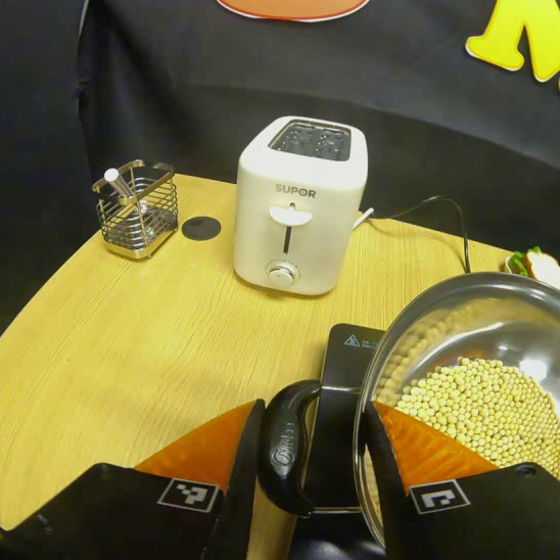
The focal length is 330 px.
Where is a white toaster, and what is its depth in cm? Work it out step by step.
Location: (299, 204)
Endpoints: (237, 195), (359, 216)
Span in the image = √((359 - 237)² + (216 - 195)²) = 124 px
Physical span ≈ 11.2 cm
Distance from the camera = focal length · physical span / span in the image = 330 · 11.2 / 124 = 29.8 cm
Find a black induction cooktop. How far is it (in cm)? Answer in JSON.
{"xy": [341, 368], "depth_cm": 23.6}
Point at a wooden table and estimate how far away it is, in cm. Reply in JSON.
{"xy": [112, 373], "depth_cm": 22.5}
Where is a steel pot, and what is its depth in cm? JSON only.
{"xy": [553, 342], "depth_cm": 23.2}
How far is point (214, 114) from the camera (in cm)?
49.3
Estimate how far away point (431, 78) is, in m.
0.441
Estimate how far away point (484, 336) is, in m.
0.241
